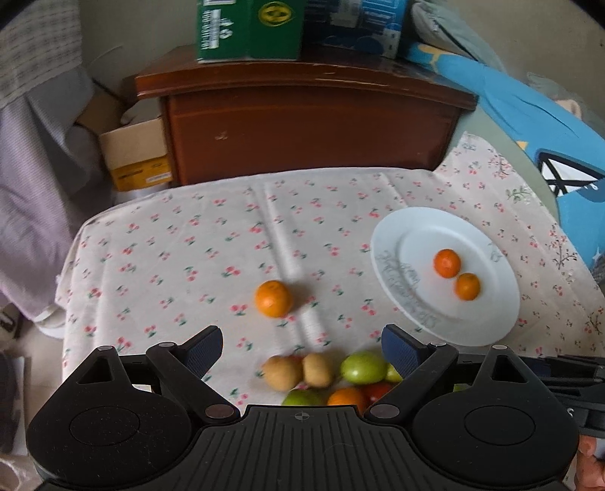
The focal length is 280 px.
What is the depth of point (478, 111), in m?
0.356
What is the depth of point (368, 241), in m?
0.326
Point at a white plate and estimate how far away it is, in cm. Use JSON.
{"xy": [406, 241], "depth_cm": 32.6}
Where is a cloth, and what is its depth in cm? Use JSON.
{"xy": [166, 264], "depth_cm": 27.4}
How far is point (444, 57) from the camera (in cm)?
38.2
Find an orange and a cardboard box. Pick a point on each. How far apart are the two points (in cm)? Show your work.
Orange: at (272, 297), depth ≈ 23.6 cm
Cardboard box: at (368, 26), depth ≈ 39.9 cm
Offset in the image plane ≈ 51.5 cm
Depth offset = 39.9 − 23.6 = 16.3 cm
Distance = √(offset in the image plane² + depth offset²) = √(51.5² + 16.3²) = 54.0 cm
